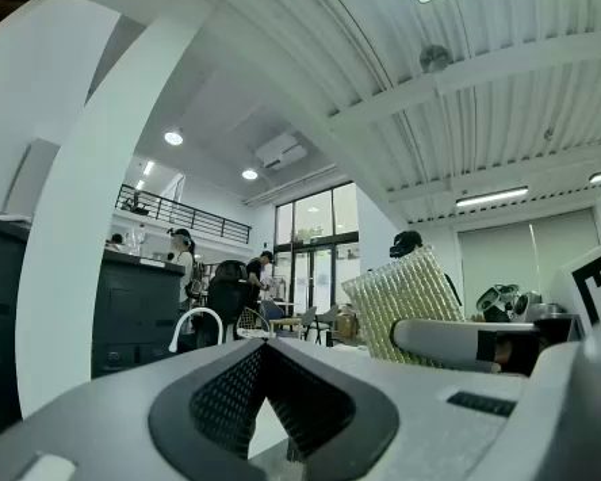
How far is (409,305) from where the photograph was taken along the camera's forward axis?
164 mm

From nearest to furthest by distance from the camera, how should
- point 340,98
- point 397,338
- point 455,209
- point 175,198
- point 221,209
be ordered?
point 397,338, point 340,98, point 455,209, point 175,198, point 221,209

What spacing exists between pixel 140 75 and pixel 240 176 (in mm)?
6727

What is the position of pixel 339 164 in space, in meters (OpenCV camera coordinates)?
(0.464, -0.880, 2.316)

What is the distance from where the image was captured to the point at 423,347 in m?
0.14

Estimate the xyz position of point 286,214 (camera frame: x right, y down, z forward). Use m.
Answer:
(-0.509, -0.944, 7.398)

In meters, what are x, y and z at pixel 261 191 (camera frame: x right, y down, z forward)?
(-1.417, -1.837, 7.396)

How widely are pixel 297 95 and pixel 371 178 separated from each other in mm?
1641

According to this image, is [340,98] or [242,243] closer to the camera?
[340,98]

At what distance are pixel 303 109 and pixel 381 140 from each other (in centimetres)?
115.1

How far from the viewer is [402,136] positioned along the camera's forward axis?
2.15 meters

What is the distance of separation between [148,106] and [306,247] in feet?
20.29

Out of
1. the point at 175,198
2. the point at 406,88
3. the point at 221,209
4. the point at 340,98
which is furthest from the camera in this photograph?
the point at 221,209

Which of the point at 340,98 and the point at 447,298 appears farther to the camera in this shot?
the point at 340,98

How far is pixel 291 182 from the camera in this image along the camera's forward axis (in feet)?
20.89

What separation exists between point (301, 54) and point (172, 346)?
2023 mm

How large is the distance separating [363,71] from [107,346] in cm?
247.8

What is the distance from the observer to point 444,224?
14.693 ft

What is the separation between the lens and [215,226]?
6.76 m

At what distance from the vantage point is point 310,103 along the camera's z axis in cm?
160.2

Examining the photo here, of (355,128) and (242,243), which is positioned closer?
(355,128)

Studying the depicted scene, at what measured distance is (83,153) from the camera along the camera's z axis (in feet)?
1.19

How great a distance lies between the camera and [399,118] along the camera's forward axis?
187.9 cm
